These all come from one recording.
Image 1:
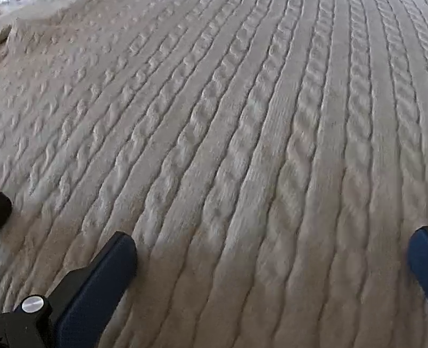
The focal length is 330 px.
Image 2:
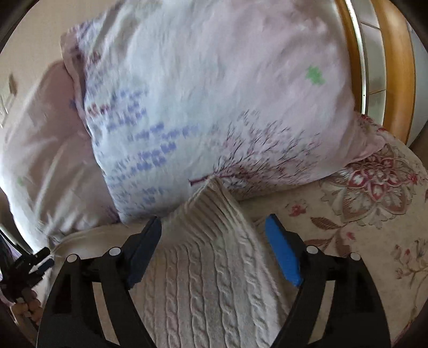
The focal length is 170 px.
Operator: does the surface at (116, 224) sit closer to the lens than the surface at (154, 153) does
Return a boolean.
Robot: false
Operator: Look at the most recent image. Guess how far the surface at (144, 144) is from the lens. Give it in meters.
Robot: 0.165 meters
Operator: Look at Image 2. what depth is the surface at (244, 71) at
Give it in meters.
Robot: 0.132 meters
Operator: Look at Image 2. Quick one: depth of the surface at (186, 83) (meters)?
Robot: 0.142 meters
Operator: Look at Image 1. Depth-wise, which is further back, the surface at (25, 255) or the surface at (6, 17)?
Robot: the surface at (6, 17)
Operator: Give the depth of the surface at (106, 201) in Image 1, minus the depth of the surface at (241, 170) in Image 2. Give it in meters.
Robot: -0.029 meters
